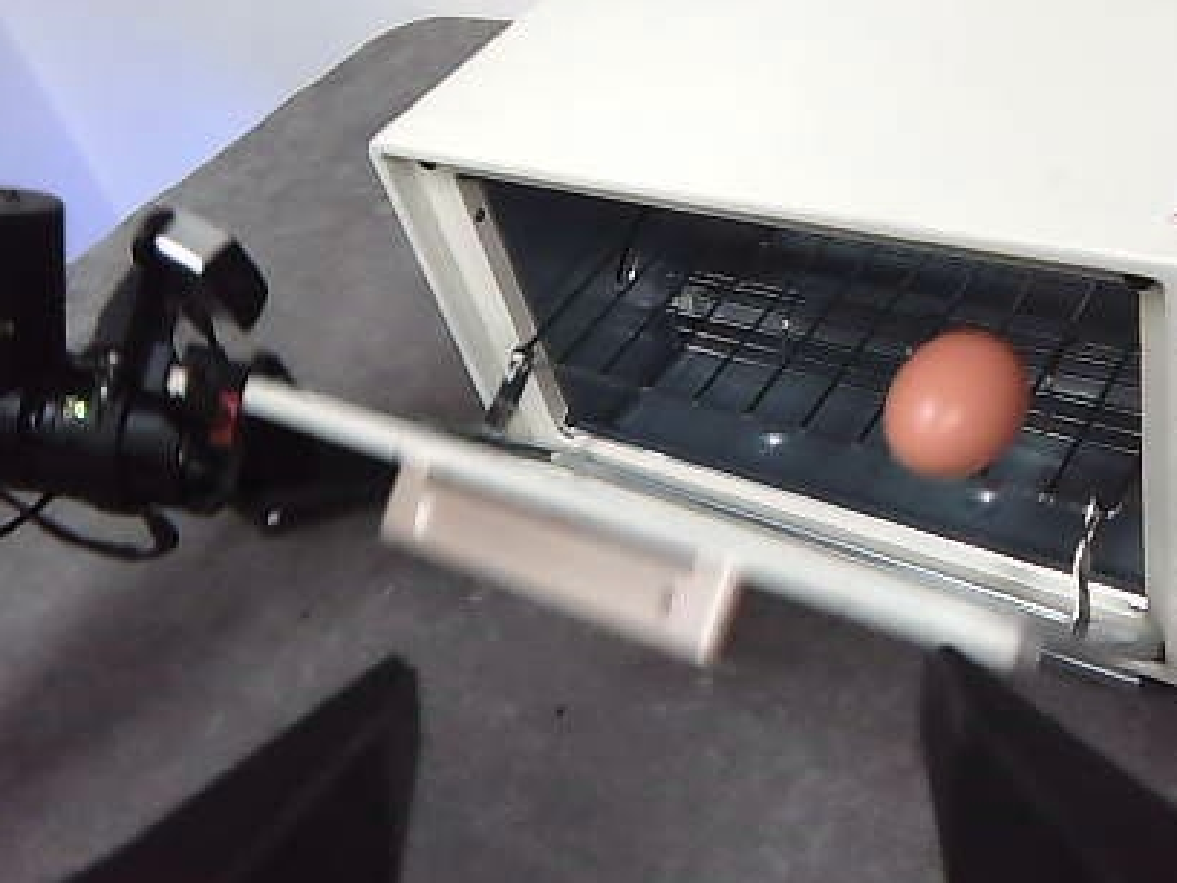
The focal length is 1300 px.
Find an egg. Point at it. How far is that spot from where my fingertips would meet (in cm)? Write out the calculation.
Where the fingertips would meet: at (676, 695), depth ≈ 12.3 cm
Egg: at (953, 414), depth ≈ 43.9 cm
Ahead = object depth - fingertip depth = 43.9 - 12.3 = 31.6 cm
Right of the fingertips ≈ 9.6 cm
Down from the fingertips ≈ -1.9 cm
Straight-line distance = √(ahead² + right² + down²) = √(31.6² + 9.6² + (-1.9)²) = 33.1 cm
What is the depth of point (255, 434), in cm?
55.2
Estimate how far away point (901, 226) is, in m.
0.370
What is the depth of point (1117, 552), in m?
0.430
